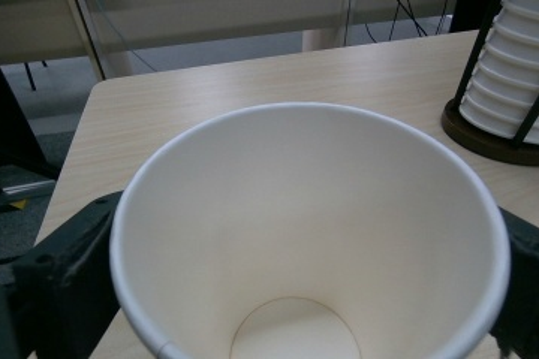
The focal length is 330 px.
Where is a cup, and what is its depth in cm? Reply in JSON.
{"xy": [309, 241], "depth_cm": 12.6}
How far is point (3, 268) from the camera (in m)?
0.96
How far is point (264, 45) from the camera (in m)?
2.13
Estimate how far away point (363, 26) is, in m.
1.64
